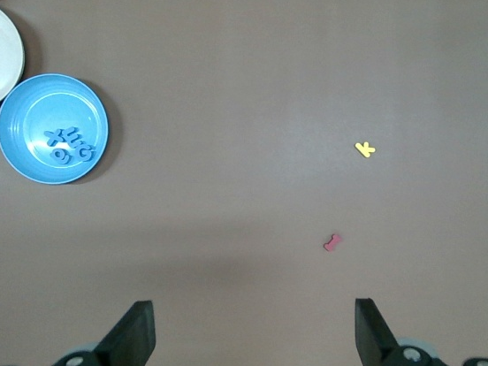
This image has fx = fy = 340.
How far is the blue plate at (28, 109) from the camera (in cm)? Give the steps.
True size ≈ 19.9 cm
Edge pixels: (52, 73), (52, 184)
Apparent size = 184 - 73 = 111 px
Distance from the camera = focal length · true size / apparent size = 340 · 19.9 / 111 = 61.0 cm
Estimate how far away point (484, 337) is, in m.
0.643
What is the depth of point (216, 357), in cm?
64.0
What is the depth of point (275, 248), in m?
0.638
